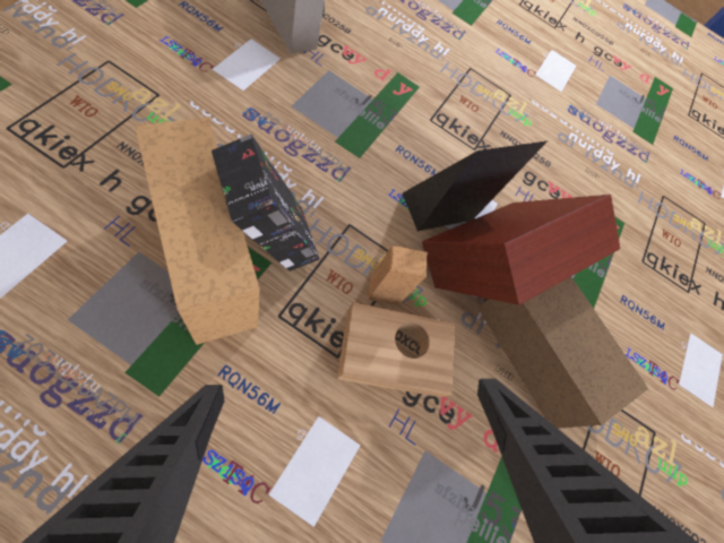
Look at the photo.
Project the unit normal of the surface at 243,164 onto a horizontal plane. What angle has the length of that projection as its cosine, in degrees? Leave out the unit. 67
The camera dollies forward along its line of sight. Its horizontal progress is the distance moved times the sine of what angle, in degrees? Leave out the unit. 26
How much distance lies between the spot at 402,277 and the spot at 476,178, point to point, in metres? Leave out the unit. 0.078
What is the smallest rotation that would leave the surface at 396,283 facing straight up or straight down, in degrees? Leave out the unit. 90
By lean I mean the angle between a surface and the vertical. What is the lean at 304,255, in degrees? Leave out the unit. 0
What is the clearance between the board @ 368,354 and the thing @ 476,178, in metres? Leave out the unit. 0.070
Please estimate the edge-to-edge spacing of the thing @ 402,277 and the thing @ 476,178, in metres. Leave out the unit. 0.045
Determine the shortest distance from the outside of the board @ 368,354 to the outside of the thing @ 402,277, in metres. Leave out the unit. 0.010
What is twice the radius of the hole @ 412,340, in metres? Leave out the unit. 0.022
